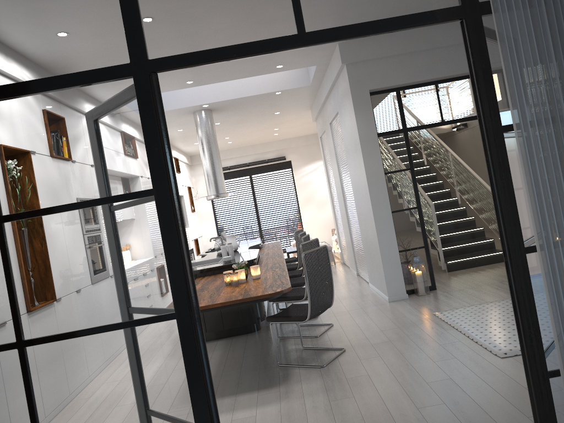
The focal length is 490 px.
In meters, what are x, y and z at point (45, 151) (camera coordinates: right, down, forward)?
(-0.96, -0.19, 2.00)

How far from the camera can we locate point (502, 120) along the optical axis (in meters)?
2.04

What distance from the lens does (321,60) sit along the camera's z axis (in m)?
6.86

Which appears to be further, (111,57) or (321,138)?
(321,138)

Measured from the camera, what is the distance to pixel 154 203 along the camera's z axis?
6.57 feet

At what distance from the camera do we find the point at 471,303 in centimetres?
543

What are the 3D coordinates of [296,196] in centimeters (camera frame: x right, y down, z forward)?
(43, -7, 1479)

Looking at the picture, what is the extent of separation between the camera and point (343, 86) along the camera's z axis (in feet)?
21.7

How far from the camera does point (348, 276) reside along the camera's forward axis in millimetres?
8579

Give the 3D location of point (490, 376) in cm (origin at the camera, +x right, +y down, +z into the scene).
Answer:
(148, 126, 347)

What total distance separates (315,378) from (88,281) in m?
2.57

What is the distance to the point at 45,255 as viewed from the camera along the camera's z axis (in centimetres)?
199

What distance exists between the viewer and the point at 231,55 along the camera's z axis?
2.01 meters

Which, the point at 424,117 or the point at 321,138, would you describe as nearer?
the point at 424,117

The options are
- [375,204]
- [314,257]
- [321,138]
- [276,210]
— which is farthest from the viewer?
[276,210]

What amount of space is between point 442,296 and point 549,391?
13.4 feet

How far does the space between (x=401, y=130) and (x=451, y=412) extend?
4070 mm

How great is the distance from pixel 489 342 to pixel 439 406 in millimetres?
1159

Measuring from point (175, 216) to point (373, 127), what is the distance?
15.2 ft

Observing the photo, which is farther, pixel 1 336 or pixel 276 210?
pixel 276 210

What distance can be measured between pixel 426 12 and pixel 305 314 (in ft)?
9.82

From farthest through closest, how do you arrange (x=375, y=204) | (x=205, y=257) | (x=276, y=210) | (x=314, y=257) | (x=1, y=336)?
(x=276, y=210)
(x=205, y=257)
(x=375, y=204)
(x=314, y=257)
(x=1, y=336)

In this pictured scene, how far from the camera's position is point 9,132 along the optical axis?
199 centimetres
